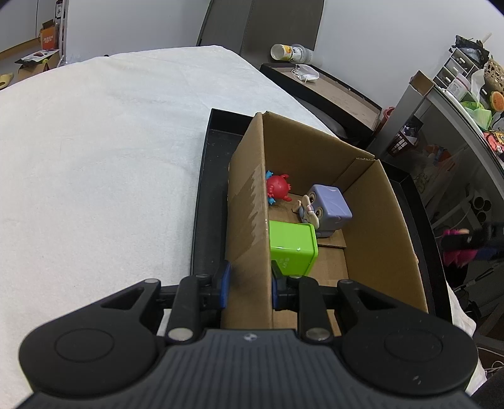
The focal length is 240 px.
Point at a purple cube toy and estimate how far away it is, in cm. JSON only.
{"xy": [328, 203], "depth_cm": 23.7}
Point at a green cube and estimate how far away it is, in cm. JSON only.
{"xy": [293, 243], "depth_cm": 19.4}
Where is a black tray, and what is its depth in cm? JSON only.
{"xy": [226, 128], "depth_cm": 33.0}
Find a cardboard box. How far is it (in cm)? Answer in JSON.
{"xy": [375, 253], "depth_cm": 22.1}
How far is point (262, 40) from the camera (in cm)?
65.3
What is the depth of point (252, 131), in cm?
19.4
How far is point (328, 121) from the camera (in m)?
0.536
